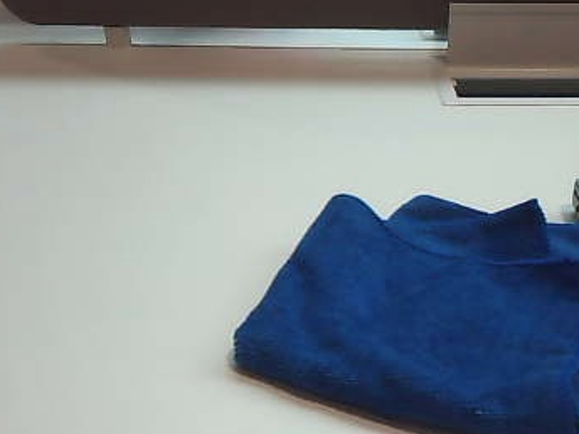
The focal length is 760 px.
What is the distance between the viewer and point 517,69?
2.297 ft

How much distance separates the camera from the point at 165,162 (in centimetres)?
53.9

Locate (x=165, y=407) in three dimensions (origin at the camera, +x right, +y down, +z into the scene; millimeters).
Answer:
(-52, 80, 321)

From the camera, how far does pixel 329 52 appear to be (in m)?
0.753

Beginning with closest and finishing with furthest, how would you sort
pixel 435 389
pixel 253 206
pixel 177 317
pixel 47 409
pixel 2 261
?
pixel 435 389 → pixel 47 409 → pixel 177 317 → pixel 2 261 → pixel 253 206

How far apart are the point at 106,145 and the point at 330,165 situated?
161 millimetres

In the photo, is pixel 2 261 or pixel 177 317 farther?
pixel 2 261

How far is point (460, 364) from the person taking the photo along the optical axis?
0.320 metres

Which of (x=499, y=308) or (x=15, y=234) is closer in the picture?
(x=499, y=308)

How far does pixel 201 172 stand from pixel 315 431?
25.8 cm

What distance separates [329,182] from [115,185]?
0.137 metres

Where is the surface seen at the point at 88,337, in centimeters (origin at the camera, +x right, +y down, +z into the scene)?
(-9.4, 5.7, 36.7)

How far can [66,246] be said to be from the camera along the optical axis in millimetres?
442

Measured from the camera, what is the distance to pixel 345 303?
0.351 m

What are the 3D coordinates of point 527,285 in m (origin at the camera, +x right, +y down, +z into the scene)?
(0.117, 0.033, 0.365)

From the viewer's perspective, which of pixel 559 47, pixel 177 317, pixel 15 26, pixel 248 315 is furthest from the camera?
pixel 15 26

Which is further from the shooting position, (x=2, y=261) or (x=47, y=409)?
(x=2, y=261)

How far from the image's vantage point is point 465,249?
40.5 centimetres

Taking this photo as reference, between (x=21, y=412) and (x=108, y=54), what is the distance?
0.488 m

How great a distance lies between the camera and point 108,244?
44.3 cm

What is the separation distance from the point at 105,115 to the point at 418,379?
39.8 centimetres

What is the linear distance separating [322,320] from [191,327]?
0.226ft

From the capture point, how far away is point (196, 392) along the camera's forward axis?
329 mm
